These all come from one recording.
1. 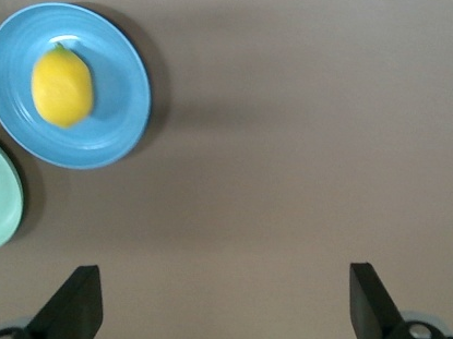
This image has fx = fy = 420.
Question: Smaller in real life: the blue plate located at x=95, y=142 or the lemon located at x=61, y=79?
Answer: lemon

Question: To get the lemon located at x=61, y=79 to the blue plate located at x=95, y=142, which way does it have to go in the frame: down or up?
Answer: down

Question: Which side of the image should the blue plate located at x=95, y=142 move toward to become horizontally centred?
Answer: right

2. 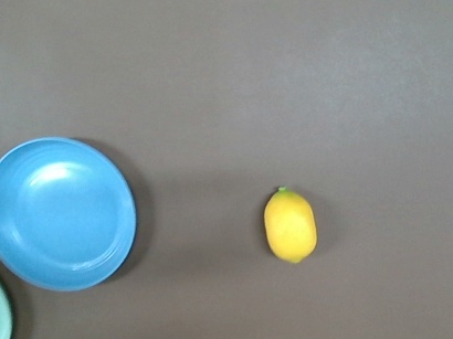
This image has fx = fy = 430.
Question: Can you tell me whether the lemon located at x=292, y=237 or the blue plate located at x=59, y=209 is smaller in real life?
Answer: lemon

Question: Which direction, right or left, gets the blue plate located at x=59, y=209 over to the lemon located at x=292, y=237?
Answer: right

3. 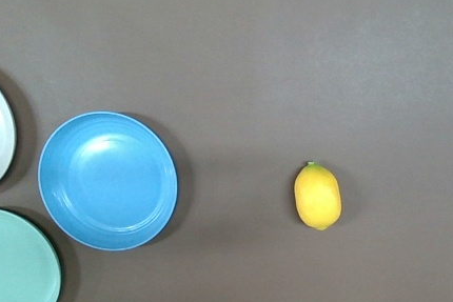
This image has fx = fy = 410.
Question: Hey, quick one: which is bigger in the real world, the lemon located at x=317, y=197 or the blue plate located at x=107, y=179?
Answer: blue plate

